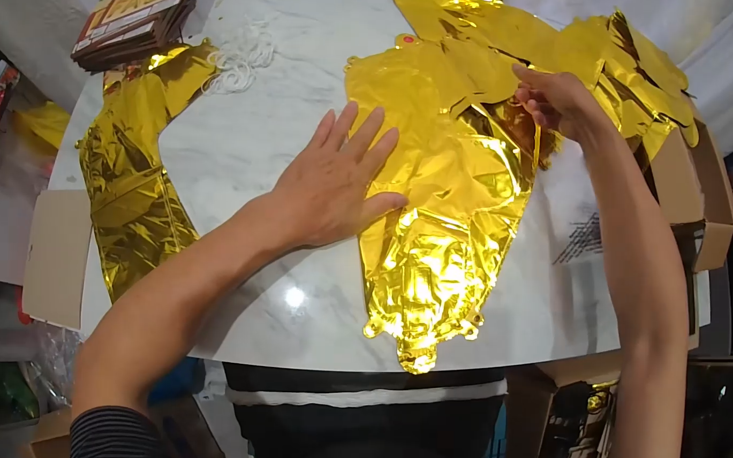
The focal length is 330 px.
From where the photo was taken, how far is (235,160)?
364 mm

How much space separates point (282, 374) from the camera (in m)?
0.44

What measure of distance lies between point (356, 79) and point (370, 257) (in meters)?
0.23

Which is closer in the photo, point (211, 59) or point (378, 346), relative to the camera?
point (378, 346)

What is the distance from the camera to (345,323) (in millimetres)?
322

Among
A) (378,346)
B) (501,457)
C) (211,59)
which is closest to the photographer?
(378,346)

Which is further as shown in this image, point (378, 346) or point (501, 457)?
point (501, 457)

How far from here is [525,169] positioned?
0.38 metres

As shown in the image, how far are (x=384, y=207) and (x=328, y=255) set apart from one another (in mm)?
77

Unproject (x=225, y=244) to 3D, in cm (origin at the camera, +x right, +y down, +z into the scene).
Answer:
(-11.9, 1.3, 26.2)

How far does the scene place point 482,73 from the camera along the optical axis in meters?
0.41

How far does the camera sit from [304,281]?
0.33 meters

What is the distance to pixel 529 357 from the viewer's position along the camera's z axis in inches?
12.86

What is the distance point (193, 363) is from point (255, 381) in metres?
0.47

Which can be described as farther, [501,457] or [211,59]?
[501,457]

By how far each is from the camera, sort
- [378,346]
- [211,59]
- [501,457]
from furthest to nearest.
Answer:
1. [501,457]
2. [211,59]
3. [378,346]

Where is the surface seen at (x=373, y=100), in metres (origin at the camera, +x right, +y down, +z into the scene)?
(0.010, -0.163, 0.395)

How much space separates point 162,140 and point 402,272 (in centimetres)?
34.9

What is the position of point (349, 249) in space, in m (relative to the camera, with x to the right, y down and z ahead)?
(-0.018, 0.022, 0.344)

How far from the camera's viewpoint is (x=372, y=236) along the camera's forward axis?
0.35 meters

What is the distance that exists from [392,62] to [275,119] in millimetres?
177

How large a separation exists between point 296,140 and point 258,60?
5.99 inches

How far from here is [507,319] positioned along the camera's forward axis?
1.101 feet
